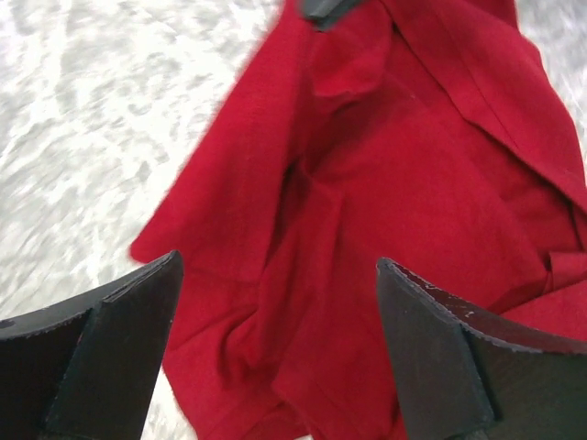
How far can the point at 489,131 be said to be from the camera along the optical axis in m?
0.303

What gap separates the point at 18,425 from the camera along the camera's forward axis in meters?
0.067

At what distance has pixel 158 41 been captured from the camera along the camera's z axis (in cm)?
35.5

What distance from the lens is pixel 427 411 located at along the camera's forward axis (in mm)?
93

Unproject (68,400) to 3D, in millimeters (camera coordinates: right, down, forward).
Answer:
(-48, 38, 76)

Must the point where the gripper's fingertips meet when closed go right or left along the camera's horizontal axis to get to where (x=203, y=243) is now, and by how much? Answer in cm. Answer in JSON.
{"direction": "left", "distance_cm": 5.9}

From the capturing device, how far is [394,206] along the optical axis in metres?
0.294

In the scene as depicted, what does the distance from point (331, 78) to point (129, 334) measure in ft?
0.869

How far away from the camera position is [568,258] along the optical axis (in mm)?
262

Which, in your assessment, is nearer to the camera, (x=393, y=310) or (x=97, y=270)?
(x=393, y=310)

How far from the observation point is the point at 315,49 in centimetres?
30.6

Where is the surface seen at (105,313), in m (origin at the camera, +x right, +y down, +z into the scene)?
(-0.047, 0.023, 0.090)

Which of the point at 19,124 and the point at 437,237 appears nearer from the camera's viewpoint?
the point at 437,237

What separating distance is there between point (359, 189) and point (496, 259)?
0.391 ft

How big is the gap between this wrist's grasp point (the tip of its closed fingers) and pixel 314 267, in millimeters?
116

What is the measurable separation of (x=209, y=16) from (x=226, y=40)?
0.116 ft

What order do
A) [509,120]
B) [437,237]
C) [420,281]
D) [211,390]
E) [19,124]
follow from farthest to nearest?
[19,124]
[509,120]
[437,237]
[211,390]
[420,281]

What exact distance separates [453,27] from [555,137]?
0.421ft

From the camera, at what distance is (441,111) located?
1.037 feet

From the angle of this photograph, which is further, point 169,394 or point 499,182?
point 499,182

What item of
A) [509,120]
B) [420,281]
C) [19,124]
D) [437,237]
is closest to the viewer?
[420,281]

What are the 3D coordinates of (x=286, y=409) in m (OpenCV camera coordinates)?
(-0.004, 0.129, 0.246)

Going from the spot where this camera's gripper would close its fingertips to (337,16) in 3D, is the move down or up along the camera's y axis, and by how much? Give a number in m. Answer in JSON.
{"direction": "up", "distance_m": 0.109}

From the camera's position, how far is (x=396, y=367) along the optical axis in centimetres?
12.1

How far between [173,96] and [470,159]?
0.893ft

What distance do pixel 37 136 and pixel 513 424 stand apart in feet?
1.323

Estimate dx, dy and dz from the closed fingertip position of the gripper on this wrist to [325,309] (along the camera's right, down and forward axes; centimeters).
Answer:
(2.9, 4.4, 10.4)
